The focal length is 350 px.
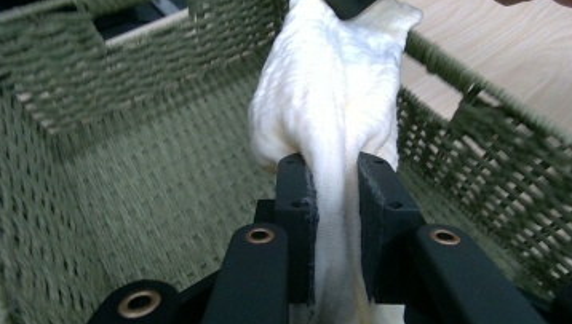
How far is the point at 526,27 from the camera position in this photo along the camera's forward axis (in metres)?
0.417

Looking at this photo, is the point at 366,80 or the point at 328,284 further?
the point at 366,80

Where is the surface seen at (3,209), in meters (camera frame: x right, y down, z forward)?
(-0.144, 0.025, 0.182)

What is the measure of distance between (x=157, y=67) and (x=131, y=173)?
0.357ft

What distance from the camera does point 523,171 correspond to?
208 millimetres

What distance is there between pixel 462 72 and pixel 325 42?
9.9 cm

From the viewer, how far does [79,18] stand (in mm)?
278

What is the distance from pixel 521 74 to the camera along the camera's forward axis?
37.1 centimetres

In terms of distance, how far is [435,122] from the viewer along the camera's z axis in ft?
0.822

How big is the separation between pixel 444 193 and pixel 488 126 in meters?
0.088

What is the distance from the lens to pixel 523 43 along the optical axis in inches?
15.75

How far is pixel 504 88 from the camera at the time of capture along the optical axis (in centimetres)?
35.9

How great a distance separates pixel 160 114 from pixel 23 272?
0.210 metres

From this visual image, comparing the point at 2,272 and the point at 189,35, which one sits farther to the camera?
the point at 189,35

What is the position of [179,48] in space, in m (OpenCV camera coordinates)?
(-0.105, -0.113, 0.348)

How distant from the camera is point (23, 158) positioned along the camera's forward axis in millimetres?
246

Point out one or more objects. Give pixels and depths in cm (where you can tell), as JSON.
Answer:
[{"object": "cloth", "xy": [329, 88]}, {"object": "basket", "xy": [82, 166], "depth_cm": 31.9}]

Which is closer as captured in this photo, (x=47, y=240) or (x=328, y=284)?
(x=328, y=284)
